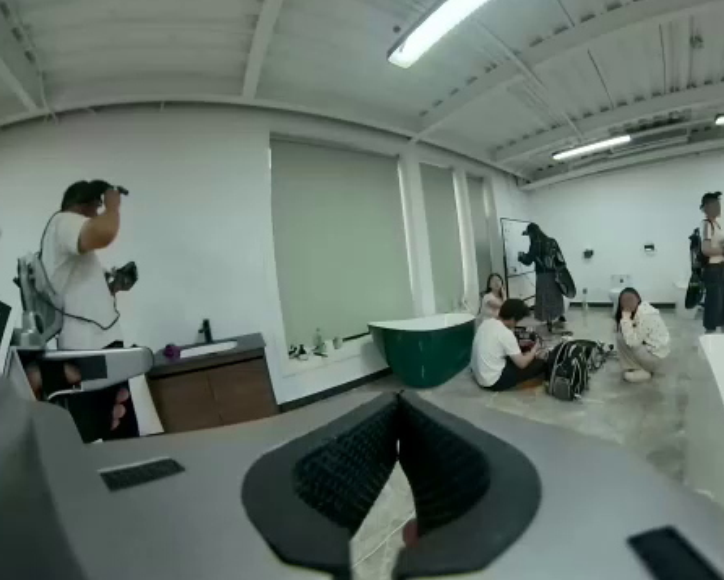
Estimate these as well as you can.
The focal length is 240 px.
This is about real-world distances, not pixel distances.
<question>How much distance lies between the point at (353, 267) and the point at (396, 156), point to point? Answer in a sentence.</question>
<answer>As the crow flies, the point at (353, 267) to the point at (396, 156) is 158 cm.</answer>
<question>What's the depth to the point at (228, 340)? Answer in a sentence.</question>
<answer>As far as I can tell, the point at (228, 340) is 187 cm from the camera.</answer>
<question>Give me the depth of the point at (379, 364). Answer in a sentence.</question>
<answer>From the viewpoint of this photo, the point at (379, 364) is 263 cm away.</answer>
